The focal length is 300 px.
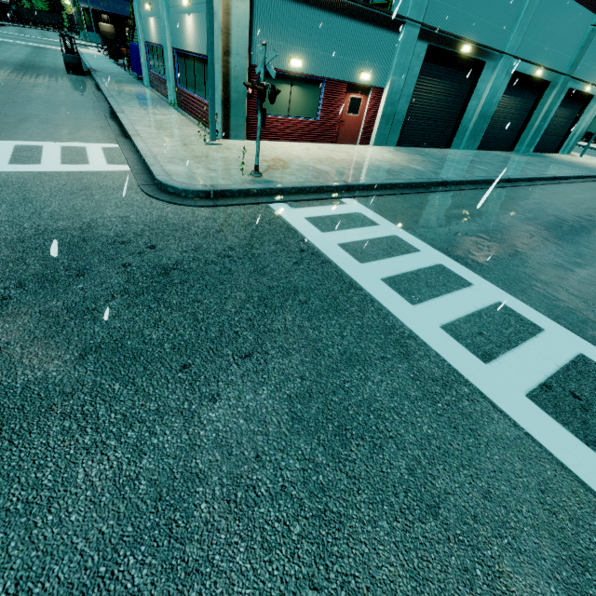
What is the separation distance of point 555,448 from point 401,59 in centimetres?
1618

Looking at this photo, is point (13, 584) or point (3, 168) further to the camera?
point (3, 168)

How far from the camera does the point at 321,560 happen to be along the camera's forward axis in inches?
90.1

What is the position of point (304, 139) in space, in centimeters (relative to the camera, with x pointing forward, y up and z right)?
(1361, 725, 32)

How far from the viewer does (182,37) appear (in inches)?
534

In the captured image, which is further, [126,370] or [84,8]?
[84,8]

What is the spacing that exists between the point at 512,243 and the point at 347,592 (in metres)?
8.96

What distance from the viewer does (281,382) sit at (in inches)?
138

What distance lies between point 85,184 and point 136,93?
14.7 metres

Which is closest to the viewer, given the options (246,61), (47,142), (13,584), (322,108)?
(13,584)

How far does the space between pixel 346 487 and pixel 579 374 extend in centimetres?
411

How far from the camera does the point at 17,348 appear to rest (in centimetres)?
334

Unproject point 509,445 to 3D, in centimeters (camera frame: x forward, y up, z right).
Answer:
(330, -164, 235)

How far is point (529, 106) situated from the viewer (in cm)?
2116

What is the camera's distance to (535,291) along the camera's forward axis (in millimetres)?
6195

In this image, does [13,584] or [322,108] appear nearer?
[13,584]

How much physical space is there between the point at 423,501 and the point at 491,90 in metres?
22.8

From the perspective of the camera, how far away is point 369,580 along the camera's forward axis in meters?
2.24

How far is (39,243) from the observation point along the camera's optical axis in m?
4.95

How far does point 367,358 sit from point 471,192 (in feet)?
36.9

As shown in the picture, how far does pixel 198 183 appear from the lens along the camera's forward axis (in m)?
7.45

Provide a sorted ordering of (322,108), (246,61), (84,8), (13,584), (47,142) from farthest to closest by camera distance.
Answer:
(84,8), (322,108), (246,61), (47,142), (13,584)

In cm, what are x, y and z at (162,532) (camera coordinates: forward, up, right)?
(228, -179, -104)
